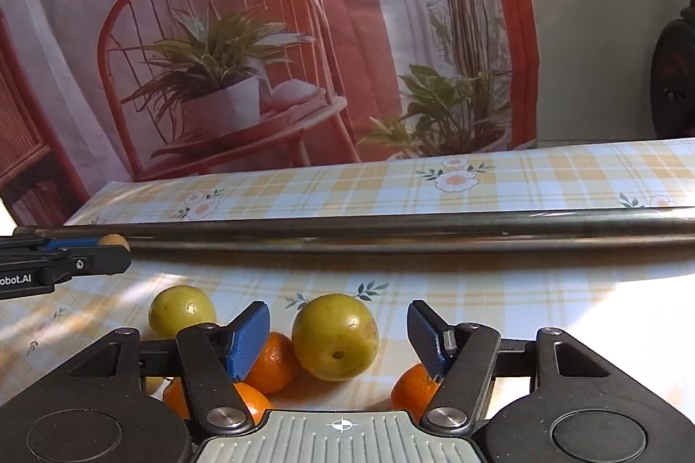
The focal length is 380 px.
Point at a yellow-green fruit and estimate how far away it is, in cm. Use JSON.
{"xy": [336, 336], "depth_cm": 17.5}
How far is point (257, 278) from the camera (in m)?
0.283
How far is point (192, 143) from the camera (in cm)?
63.7
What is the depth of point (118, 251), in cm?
21.0
